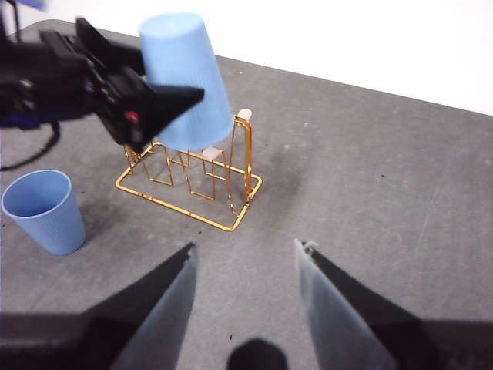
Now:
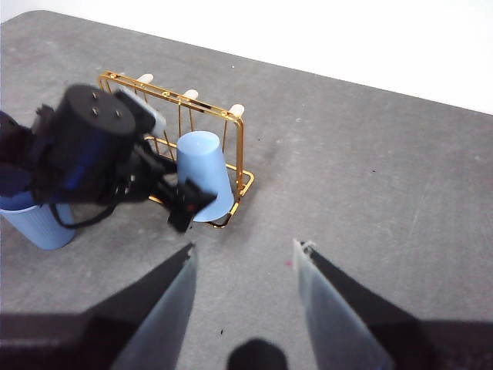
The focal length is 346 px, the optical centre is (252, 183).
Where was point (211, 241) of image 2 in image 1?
[219, 246]
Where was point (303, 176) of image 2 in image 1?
[311, 181]
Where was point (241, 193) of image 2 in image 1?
[249, 196]
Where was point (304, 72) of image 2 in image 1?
[311, 77]
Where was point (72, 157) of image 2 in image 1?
moved
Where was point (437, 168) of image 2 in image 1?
[447, 172]
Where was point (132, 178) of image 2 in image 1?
moved
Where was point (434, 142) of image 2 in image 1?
[443, 146]
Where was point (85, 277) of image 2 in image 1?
[96, 282]
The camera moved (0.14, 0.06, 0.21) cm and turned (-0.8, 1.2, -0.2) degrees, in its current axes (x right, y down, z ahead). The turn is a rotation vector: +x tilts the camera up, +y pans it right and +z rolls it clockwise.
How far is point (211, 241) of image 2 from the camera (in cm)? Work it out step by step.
Match in image 1: (219, 246)
Lens distortion: small
With the camera's turn undone = (219, 246) rotated by (0.8, -1.2, 0.2) degrees = (212, 241)
Disparity in x = 212 - 211 = 1 px, too small to triangulate
Estimated depth: about 51.5 cm
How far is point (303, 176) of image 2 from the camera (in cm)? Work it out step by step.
Match in image 1: (311, 181)
Lens distortion: small
With the camera's turn undone = (311, 181) rotated by (0.8, -1.2, 0.2) degrees = (304, 176)
Disparity in x = 304 - 303 = 1 px, too small to triangulate
Estimated depth: about 61.4 cm
